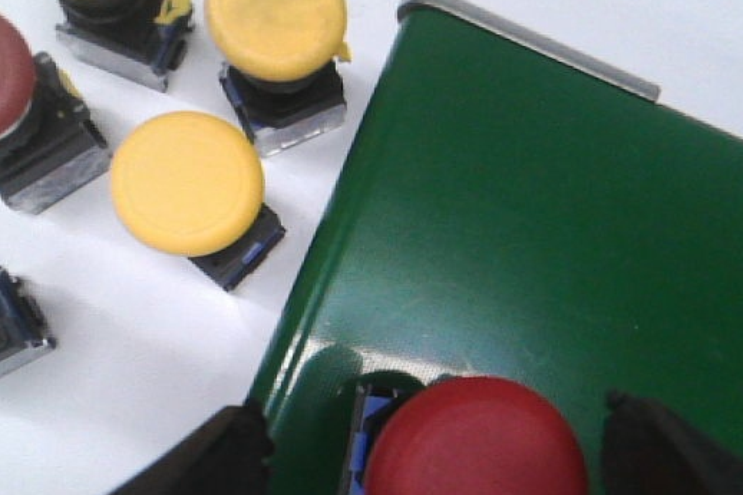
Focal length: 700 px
Operator: If someone pokes the left side of the yellow button at column 185, row 172 from the camera's perspective, does it slide farther or closer with respect to the red button at column 479, row 485?
Robot: closer
Operator: Which side of the image, left or right, is nearer to the yellow button at column 185, row 172?
Robot: left
Operator: Suppose scene points in front of the lens get negative z values. Which object's z is the minimum of the two, the yellow button at column 185, row 172 or the red button at column 479, row 485?
Robot: the yellow button
Operator: Trimming the picture strip by strip from its bottom, does the red button at column 479, row 485 survive longer than the yellow button at column 185, row 172?
Robot: no
